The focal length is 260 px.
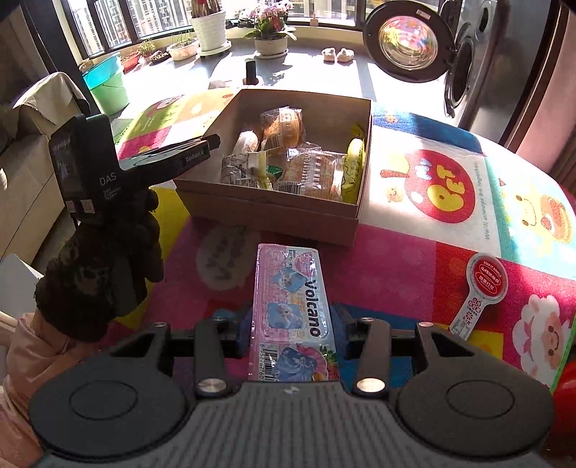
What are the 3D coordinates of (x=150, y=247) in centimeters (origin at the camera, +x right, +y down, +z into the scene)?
(-13.9, 0.5, 23.8)

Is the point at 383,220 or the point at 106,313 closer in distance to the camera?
the point at 106,313

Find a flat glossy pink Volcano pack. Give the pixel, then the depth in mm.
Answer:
(291,310), 120 mm

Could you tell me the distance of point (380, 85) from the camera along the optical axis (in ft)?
4.84

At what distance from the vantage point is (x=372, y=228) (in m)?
0.30

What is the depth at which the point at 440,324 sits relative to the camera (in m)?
0.24

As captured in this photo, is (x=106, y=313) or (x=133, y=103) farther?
(x=133, y=103)

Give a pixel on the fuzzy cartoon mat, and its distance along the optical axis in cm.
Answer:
(432, 187), 32.7 cm

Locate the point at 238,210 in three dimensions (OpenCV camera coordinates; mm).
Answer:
(-58, -34, 283)

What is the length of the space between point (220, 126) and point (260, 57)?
1928 mm

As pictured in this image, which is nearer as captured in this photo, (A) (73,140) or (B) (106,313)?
(A) (73,140)

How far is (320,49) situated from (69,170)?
228.7cm

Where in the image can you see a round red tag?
(482, 288)

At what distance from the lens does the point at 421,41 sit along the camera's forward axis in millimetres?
1027

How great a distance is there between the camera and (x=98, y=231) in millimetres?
189

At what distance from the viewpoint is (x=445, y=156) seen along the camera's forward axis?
1.167ft

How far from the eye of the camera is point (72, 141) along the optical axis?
13.6 centimetres

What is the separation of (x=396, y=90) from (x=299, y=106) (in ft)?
4.91

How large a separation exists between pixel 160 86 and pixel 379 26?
1687mm

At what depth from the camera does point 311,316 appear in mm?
118

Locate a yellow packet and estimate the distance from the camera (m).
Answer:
[355, 158], 0.315 m
